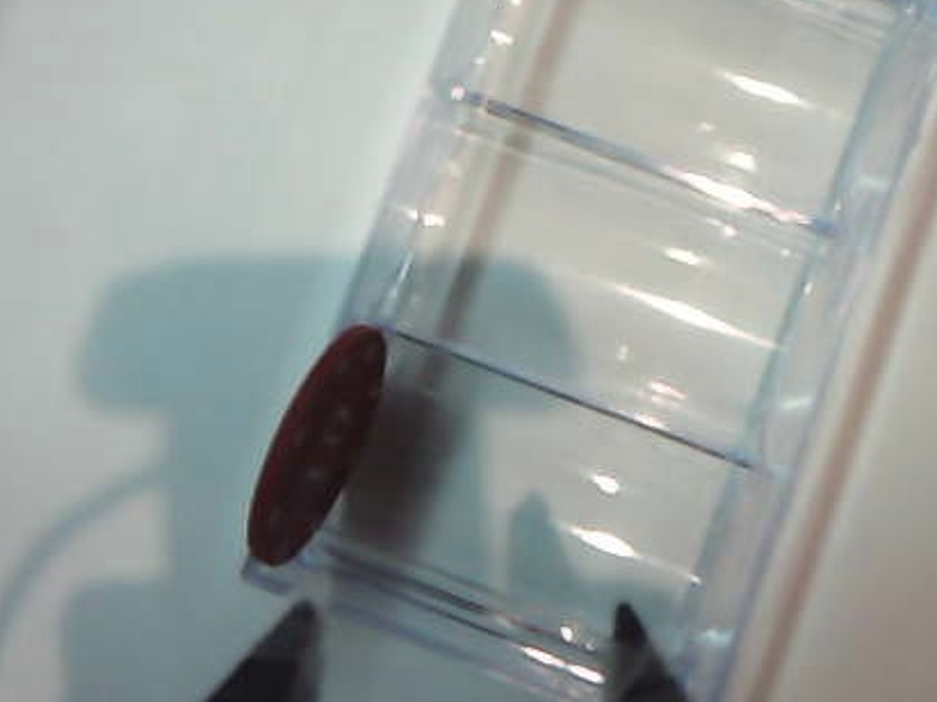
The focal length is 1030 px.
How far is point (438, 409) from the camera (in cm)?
18.3
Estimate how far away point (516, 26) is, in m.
0.19
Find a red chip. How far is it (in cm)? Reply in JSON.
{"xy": [322, 434], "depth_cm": 15.7}
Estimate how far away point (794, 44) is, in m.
0.19
